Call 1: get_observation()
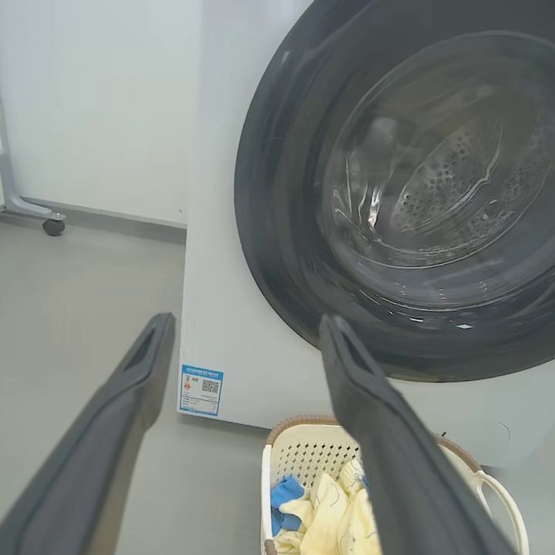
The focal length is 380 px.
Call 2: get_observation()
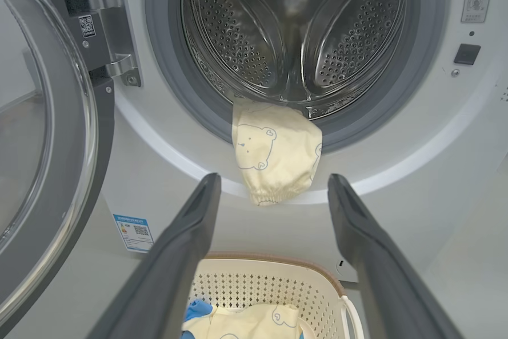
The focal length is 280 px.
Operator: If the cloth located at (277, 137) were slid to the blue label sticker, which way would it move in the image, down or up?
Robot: Down
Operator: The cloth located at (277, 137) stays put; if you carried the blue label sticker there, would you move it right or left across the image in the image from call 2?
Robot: Right
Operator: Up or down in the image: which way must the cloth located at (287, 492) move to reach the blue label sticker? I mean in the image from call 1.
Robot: Up
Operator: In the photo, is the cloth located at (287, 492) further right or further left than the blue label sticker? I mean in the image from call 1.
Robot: Right
